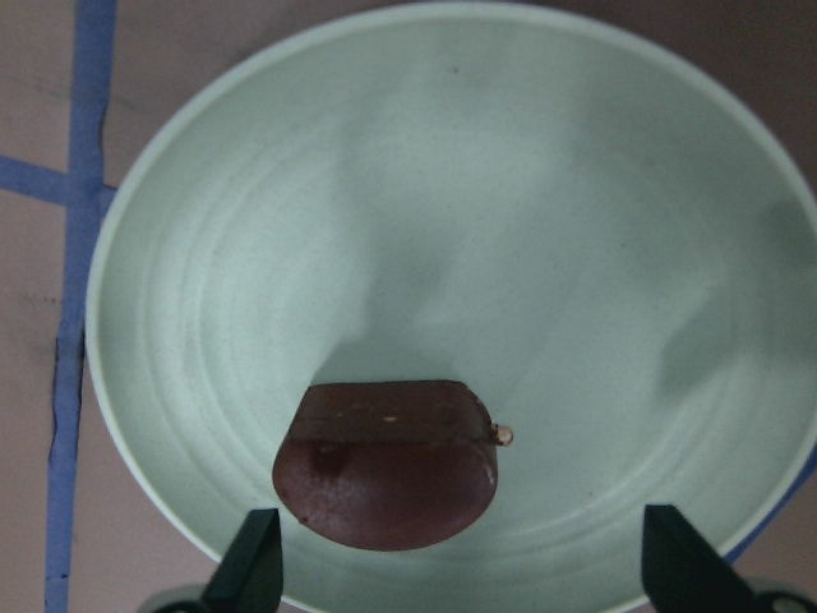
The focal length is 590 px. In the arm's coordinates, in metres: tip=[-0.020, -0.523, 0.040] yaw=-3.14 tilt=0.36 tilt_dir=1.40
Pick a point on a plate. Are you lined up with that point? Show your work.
Plate: at (508, 201)
Spot straight below the gripper: (457, 520)
Error right in the image ≈ 0.012 m
Error up in the image ≈ 0.078 m
Image right, in the arm's axes = (cos(yaw), sin(yaw)) = (cos(-3.14), sin(-3.14)) = (-1.000, -0.002)
Image up, in the arm's axes = (-sin(yaw), cos(yaw)) = (0.002, -1.000)
Move = error right × image right + error up × image up = 0.012 × (-1.000, -0.002) + 0.078 × (0.002, -1.000) = (-0.012, -0.078) m
Target = tip + move = (-0.020, -0.523) + (-0.012, -0.078) = (-0.032, -0.601) m
Distance to move = √((-0.012)² + (-0.078)²) = 0.079 m
Lined up (within 0.02 m)? 0.079 ≥ 0.02, so no
